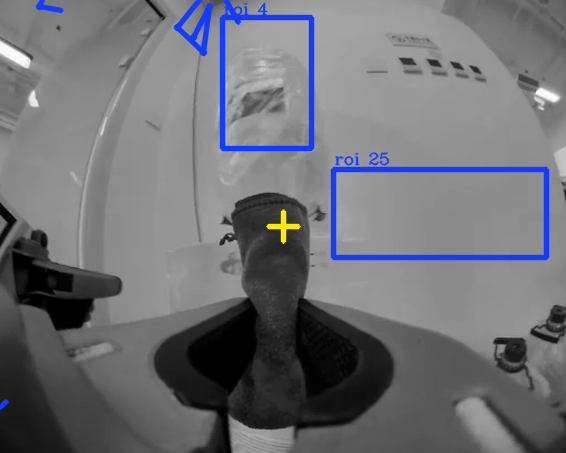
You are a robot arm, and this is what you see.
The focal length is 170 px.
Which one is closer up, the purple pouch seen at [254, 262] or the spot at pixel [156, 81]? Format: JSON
{"estimate": "purple pouch seen at [254, 262]"}
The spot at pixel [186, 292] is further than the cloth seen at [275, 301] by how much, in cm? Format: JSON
{"estimate_cm": 13.4}
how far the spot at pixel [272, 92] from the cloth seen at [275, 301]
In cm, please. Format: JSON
{"estimate_cm": 32.7}
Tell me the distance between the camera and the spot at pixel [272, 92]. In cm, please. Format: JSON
{"estimate_cm": 25.2}
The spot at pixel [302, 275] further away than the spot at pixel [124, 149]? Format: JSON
{"estimate": false}
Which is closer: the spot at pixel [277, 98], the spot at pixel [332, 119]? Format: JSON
{"estimate": "spot at pixel [277, 98]"}
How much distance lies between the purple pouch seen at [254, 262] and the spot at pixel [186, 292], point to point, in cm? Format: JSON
{"estimate_cm": 19.2}
